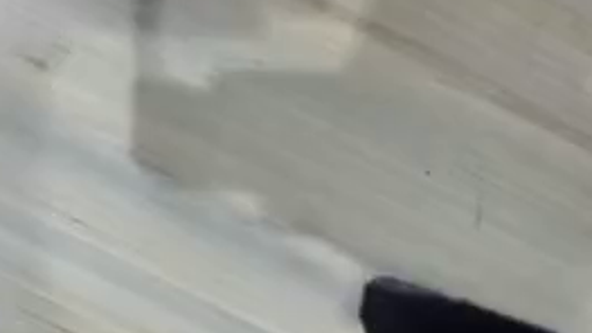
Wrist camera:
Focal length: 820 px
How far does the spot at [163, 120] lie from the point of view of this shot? roughly 14.3 inches
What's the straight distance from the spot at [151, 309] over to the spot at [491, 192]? roughly 6.5 inches
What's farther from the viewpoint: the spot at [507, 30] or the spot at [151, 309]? the spot at [151, 309]
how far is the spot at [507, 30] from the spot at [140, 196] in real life roughly 6.6 inches
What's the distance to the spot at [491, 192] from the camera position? roughly 14.6 inches
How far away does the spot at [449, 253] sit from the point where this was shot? roughly 15.0 inches
